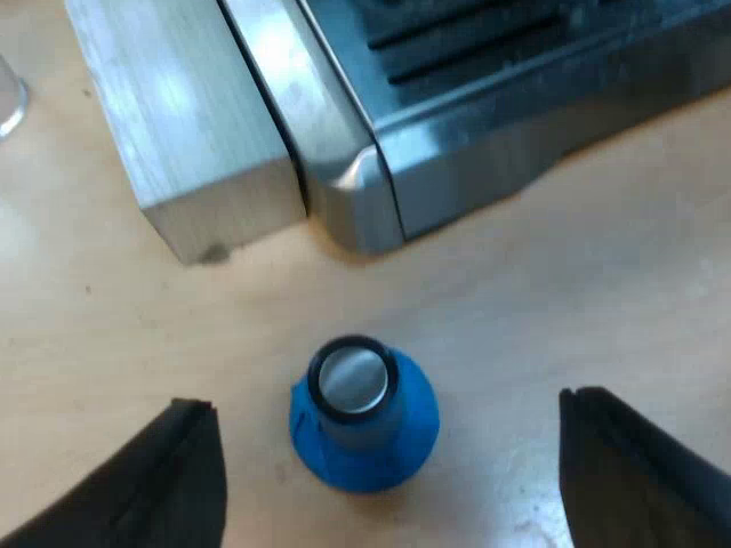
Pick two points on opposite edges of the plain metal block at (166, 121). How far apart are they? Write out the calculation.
Actual size: about 5.0 cm
Endpoints: (115, 141), (257, 86)
Size in pixels = sqrt((257 - 115)^2 + (141 - 86)^2) = 152 px
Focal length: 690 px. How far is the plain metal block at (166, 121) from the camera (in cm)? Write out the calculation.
Distance from the camera = focal length * actual size / size in pixels = 690 * 5.0 / 152 = 22.7 cm
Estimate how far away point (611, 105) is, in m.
0.242
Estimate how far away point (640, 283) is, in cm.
26.1
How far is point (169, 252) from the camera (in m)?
0.271
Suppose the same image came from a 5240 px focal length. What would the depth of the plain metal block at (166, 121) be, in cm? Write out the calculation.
Distance from the camera = focal length * actual size / size in pixels = 5240 * 5.0 / 152 = 172.4 cm
